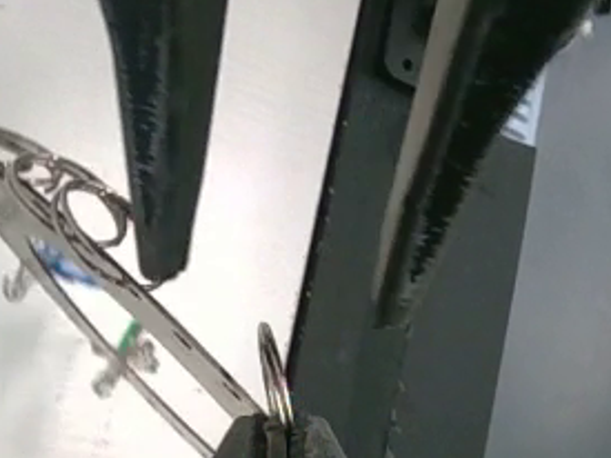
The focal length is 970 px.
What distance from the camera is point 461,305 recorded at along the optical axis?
1.687 feet

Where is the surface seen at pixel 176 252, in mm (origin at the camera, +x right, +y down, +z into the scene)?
(-19, 4, 141)

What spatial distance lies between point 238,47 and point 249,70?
11mm

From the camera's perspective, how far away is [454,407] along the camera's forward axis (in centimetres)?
50.7

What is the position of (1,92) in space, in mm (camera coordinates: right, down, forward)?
(-124, -55, 397)

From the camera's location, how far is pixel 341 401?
1.544ft

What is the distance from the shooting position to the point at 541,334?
545 millimetres

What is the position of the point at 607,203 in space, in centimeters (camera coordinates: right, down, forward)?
(18.1, -1.4, 58.3)

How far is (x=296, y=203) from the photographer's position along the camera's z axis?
1.531 feet

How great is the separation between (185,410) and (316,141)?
0.14 m

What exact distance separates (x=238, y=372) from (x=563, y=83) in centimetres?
26.6

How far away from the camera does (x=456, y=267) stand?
1.690ft

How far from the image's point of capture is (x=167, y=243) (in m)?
0.14

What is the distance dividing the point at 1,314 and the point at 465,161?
30.8 cm

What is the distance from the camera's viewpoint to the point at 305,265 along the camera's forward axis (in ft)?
1.53

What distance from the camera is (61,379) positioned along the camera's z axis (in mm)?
399
